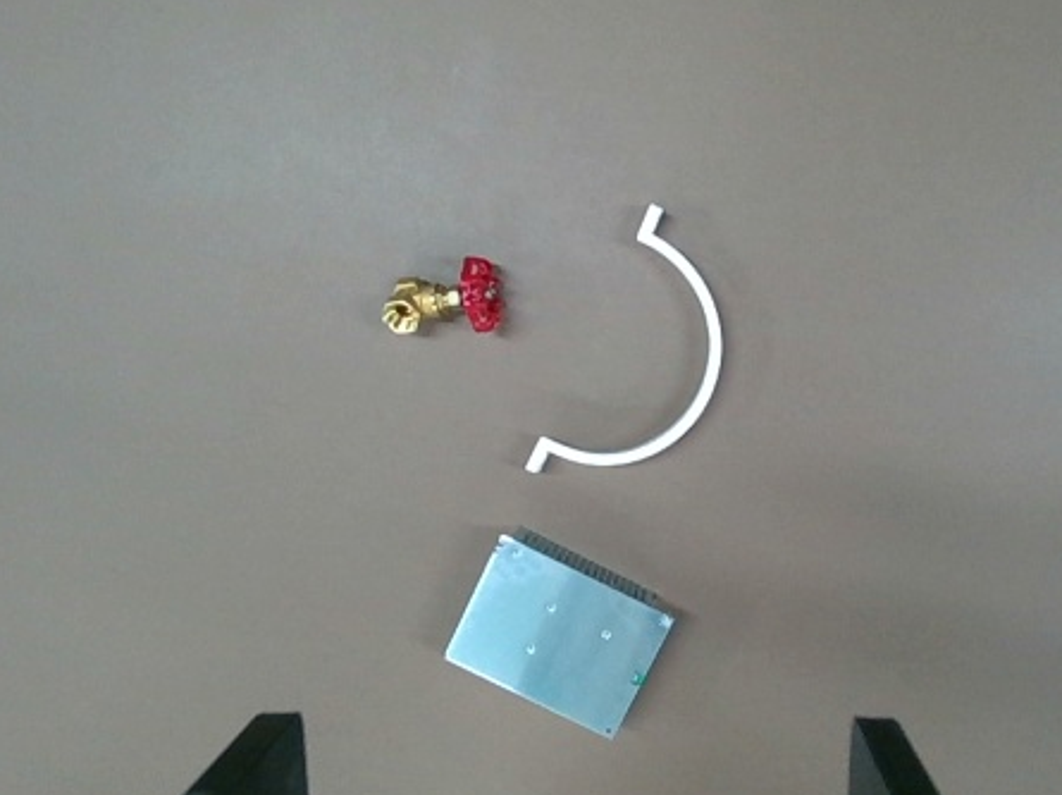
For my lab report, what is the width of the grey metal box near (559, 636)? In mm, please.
134 millimetres.
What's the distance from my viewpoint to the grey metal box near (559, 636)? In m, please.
0.632 metres.
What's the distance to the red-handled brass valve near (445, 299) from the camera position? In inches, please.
24.4 inches.
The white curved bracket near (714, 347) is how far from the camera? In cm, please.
62.4 centimetres.
